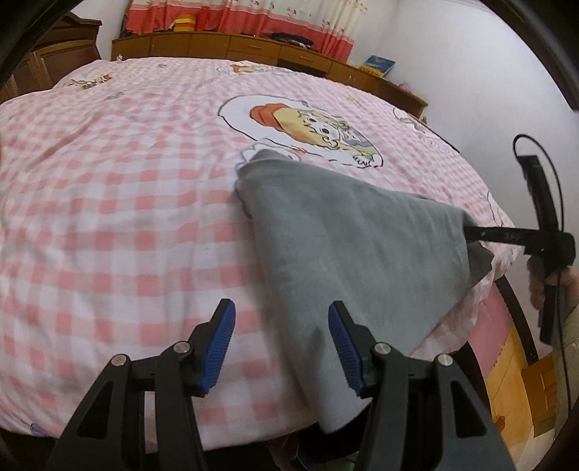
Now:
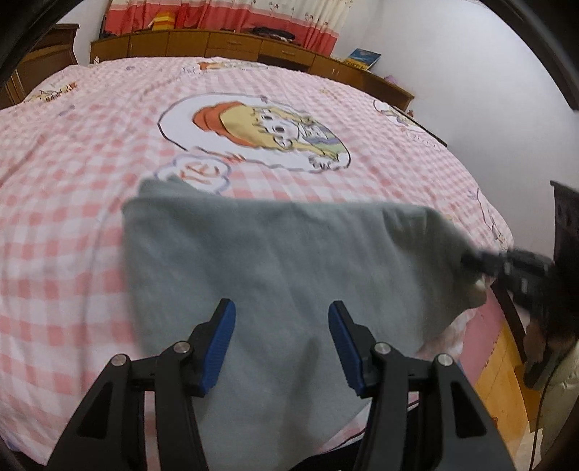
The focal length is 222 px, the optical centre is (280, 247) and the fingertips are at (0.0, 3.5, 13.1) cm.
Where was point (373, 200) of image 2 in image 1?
[408, 192]
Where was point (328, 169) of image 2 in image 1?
[369, 166]
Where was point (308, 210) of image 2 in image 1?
[373, 190]
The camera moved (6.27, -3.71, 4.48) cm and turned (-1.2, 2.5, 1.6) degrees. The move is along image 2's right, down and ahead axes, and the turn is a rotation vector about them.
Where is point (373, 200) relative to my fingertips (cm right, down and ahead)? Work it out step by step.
Match in image 1: (408, 192)
Lens distortion: too large to triangulate
Estimated depth ~ 26.9 cm
Right of the camera ~ 12.1 cm
Down from the camera ~ -6.2 cm
From the fingertips = (right, down, depth) - fingertips = (12.1, -6.2, 26.9) - (0.0, 3.5, 13.1) = (12.1, -9.7, 13.8) cm
Would the fingertips close on that exact spot? no
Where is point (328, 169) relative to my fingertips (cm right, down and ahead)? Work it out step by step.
Match in image 1: (369, 166)
Lens distortion: too large to triangulate
Estimated depth ~ 28.5 cm
Right of the camera ~ 6.4 cm
Down from the camera ~ -10.6 cm
From the fingertips = (right, down, depth) - fingertips = (6.4, -10.6, 28.5) - (0.0, 3.5, 13.1) = (6.4, -14.1, 15.4) cm
Would the fingertips close on that exact spot? no
